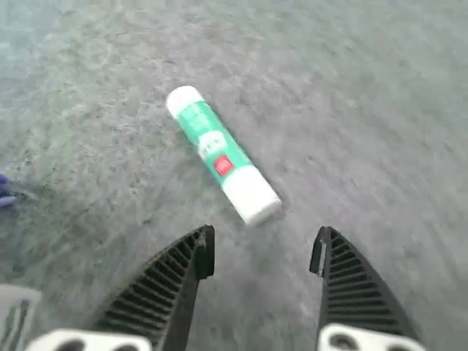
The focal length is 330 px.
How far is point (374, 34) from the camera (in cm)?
22.9
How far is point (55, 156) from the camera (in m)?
0.182
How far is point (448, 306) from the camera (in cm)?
14.7
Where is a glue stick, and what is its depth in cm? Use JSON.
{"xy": [223, 164], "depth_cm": 16.0}
